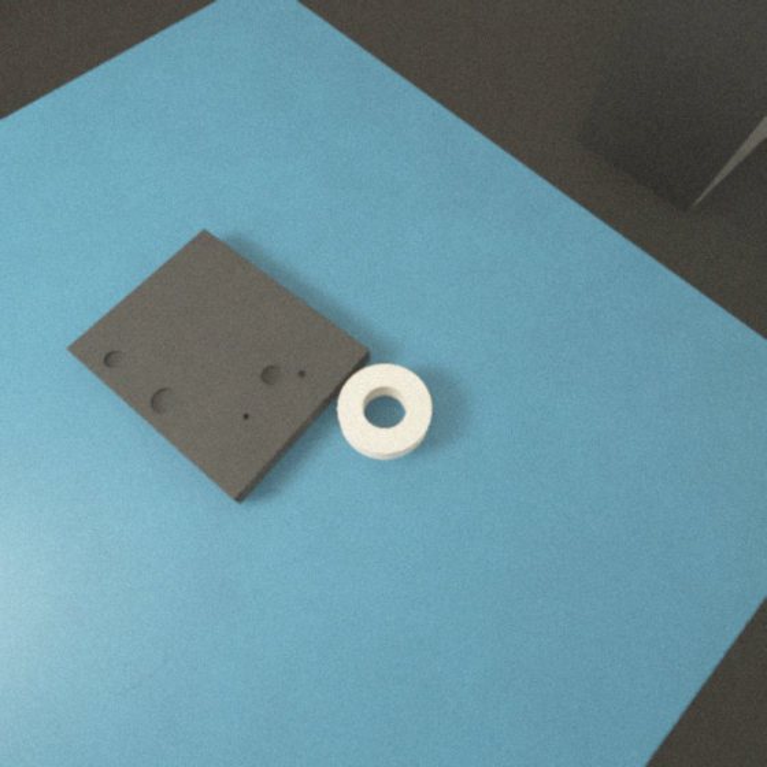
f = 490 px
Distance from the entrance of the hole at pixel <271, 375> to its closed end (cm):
0.4
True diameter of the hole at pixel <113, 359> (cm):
1.4
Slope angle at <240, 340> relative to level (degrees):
0
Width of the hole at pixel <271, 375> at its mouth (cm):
1.6
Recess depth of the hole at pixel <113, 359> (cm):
0.3
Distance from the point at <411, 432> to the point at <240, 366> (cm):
13.4
